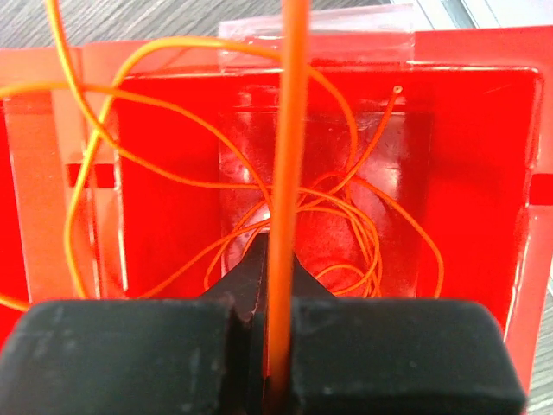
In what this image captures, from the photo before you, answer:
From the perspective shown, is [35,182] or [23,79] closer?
[23,79]

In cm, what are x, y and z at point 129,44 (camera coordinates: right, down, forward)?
(-3.7, -4.1, 8.4)

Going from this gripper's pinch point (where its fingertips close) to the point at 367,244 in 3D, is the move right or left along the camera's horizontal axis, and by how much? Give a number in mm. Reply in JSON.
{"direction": "right", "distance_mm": 45}

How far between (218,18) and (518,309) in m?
0.160

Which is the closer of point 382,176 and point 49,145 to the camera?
point 382,176

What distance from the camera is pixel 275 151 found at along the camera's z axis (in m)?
0.161

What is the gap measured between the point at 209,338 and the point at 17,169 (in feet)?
0.675

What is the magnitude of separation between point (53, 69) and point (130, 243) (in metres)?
0.051

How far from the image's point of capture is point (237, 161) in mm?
164

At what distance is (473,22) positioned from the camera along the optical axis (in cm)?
16.2

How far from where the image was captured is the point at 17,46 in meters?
0.175

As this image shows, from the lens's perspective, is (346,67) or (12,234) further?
(12,234)

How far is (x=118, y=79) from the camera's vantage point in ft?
0.278

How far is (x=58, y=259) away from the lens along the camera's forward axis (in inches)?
7.50

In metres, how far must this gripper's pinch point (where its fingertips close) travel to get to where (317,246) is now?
0.028

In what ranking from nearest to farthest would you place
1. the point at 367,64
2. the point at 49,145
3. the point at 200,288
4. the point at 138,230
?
the point at 367,64 < the point at 138,230 < the point at 200,288 < the point at 49,145

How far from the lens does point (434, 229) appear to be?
0.140 meters

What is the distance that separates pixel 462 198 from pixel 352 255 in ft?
0.212

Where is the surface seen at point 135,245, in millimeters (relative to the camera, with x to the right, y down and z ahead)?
(-43, 12, 102)

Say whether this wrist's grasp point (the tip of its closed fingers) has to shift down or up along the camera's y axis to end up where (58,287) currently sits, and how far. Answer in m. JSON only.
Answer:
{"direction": "down", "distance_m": 0.028}

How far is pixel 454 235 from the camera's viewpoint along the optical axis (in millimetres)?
117

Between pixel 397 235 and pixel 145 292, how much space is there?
0.112m

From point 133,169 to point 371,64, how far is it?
7.1 cm

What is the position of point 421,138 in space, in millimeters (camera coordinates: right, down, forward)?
(63, -30, 148)

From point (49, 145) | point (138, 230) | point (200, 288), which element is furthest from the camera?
point (49, 145)

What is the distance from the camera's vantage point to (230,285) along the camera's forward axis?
0.090 m

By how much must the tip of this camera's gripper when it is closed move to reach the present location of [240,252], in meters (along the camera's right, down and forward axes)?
(-0.016, 0.005, 0.023)
